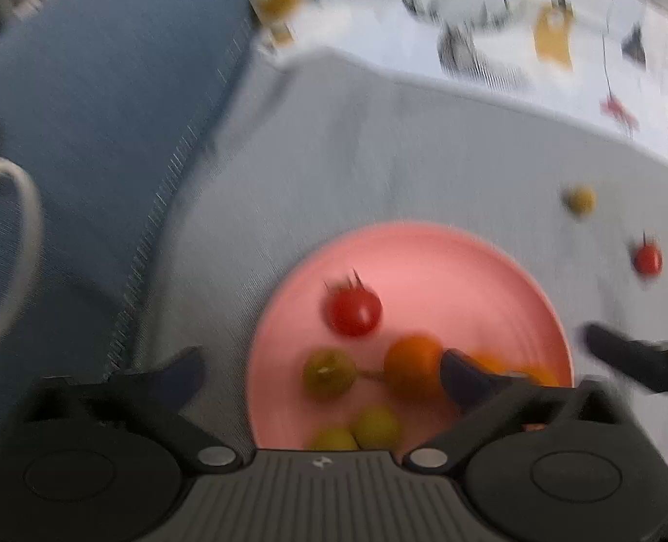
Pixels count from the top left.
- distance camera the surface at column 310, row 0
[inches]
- 15.1 in
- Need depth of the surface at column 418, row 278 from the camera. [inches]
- 9.0 in
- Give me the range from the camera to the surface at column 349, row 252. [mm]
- 223 mm
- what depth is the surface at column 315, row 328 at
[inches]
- 8.4 in
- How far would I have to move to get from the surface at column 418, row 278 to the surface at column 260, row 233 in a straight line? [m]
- 0.108 m
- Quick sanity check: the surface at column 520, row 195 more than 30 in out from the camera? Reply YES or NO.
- NO
